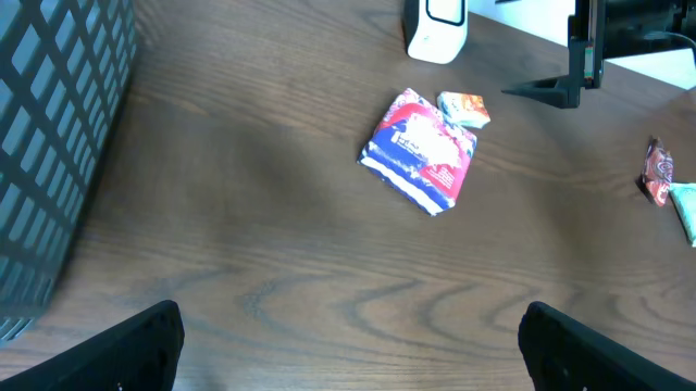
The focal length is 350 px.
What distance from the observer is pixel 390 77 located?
55.0 cm

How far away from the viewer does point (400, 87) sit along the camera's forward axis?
1.806 feet

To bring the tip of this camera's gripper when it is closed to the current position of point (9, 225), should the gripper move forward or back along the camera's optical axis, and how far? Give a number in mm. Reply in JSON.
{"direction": "forward", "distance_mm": 118}

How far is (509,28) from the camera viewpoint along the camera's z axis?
71.2 centimetres

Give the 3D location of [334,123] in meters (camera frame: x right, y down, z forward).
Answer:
(-0.021, -0.100, 0.483)

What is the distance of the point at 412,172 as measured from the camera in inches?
17.86

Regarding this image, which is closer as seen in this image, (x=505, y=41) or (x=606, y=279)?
(x=606, y=279)

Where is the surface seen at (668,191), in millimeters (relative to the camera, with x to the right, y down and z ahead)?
(661, -9, 726)

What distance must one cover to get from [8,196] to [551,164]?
0.70 meters

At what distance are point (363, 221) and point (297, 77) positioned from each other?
219mm

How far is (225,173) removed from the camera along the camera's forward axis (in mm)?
407

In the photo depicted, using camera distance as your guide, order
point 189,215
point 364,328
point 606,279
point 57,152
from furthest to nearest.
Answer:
1. point 606,279
2. point 364,328
3. point 189,215
4. point 57,152

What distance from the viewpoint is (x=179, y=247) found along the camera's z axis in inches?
14.34

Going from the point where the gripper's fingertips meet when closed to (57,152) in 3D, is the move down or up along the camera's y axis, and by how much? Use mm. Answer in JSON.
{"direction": "up", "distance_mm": 65}

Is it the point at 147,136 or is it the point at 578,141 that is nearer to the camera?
the point at 147,136

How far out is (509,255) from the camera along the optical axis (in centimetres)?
51.7

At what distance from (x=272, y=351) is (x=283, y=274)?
3.13 inches

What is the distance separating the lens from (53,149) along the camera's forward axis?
24.9 centimetres

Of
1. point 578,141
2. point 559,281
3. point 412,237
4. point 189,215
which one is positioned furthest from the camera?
point 578,141

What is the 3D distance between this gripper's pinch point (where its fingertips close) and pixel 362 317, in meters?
0.33

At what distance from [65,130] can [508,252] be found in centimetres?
53.1

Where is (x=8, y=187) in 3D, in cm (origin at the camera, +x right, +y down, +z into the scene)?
(-20.0, -0.5, 20.5)

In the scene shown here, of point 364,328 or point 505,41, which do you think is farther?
point 505,41

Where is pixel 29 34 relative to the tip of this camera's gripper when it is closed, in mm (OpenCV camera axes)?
(-177, -124, 99)

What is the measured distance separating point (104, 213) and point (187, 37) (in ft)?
0.80

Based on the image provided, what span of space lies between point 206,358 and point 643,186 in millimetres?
830

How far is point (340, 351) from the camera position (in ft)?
1.27
